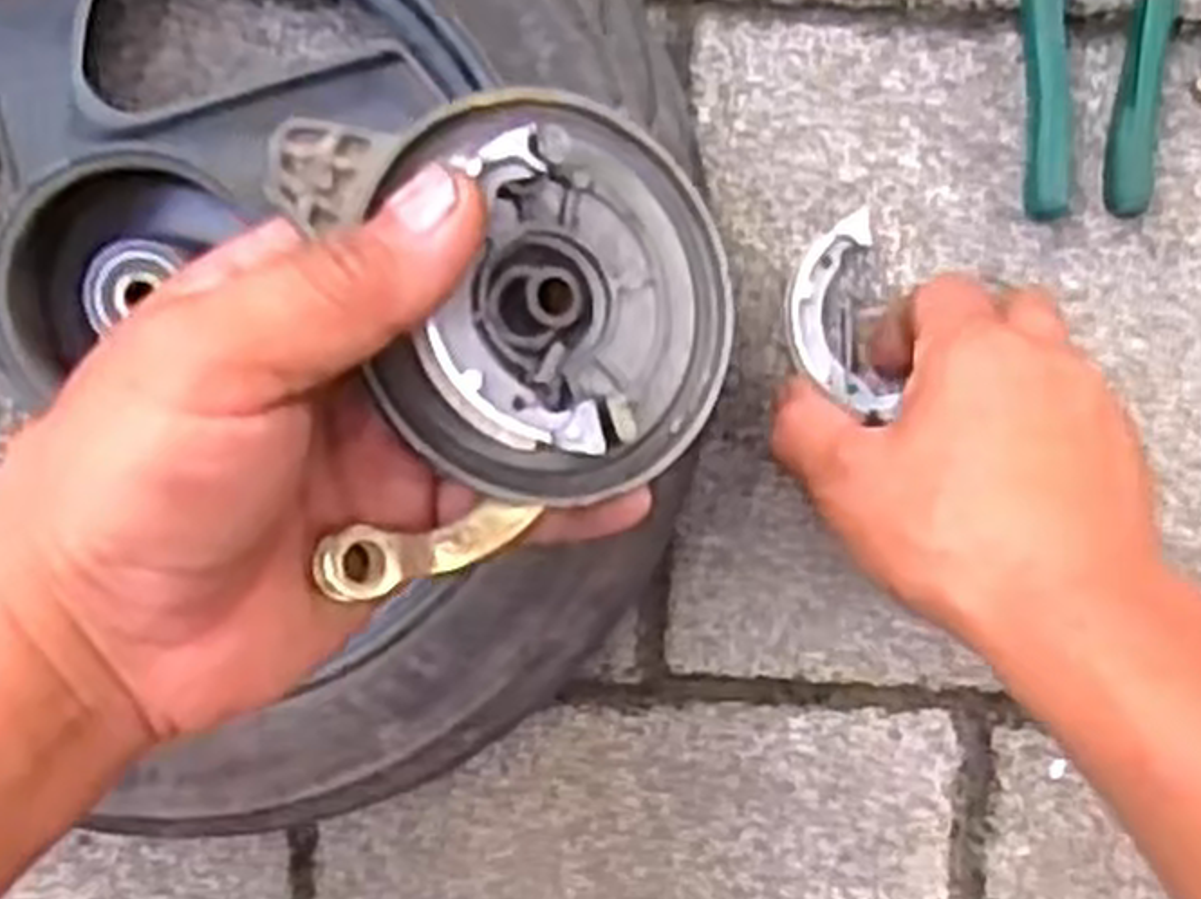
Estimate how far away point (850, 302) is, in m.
0.493
